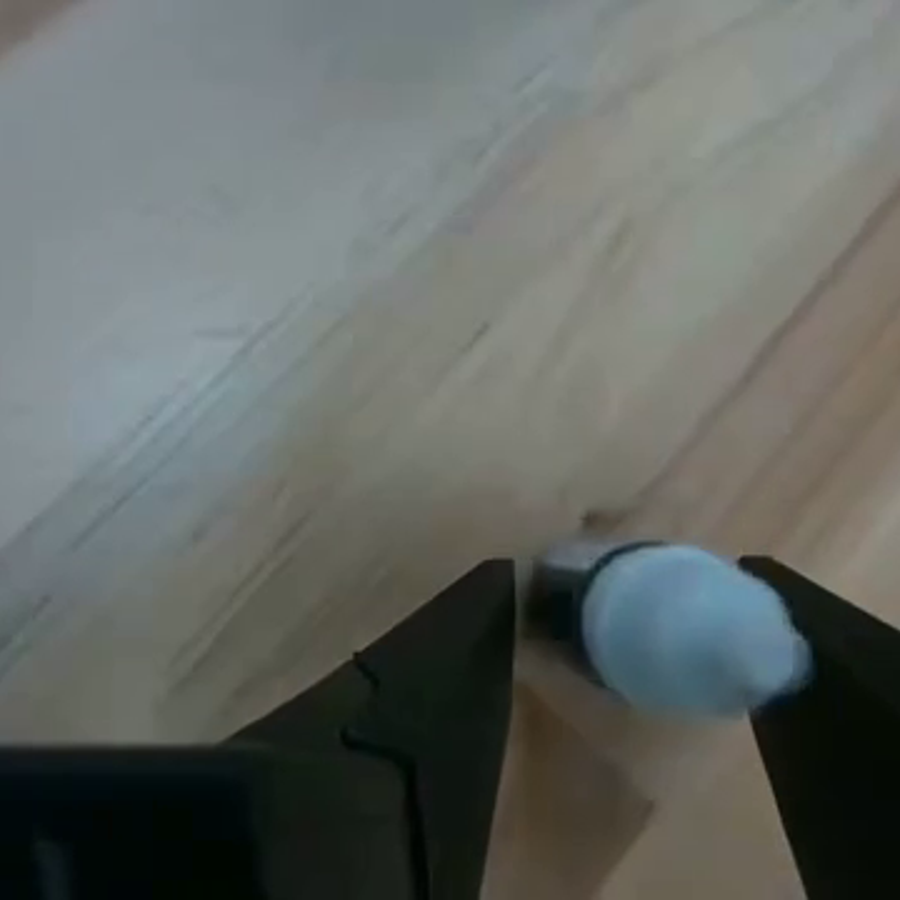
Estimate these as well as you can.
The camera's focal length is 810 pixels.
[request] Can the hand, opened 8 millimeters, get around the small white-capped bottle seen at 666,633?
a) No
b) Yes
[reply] a)
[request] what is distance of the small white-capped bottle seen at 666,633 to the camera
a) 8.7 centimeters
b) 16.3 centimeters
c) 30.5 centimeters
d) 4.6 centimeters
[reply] a)
